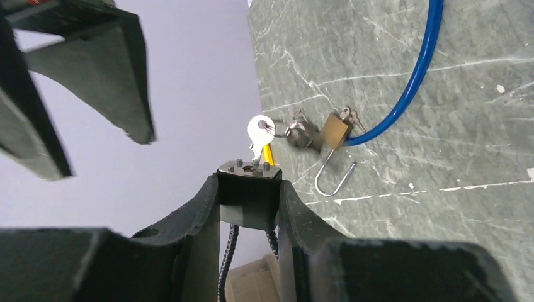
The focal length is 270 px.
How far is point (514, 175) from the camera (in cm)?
23.9
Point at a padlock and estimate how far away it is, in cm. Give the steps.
Position in the image: (336, 129)
Endpoints: (327, 143), (342, 119)
Size in pixels = √((342 - 327)² + (143 - 119)²) = 28 px
True size ≈ 4.7 cm
Depth = focal length × true size / size in pixels = 270 × 4.7 / 28 = 45.3 cm
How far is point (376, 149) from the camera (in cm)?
39.1
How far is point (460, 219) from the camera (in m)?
0.29
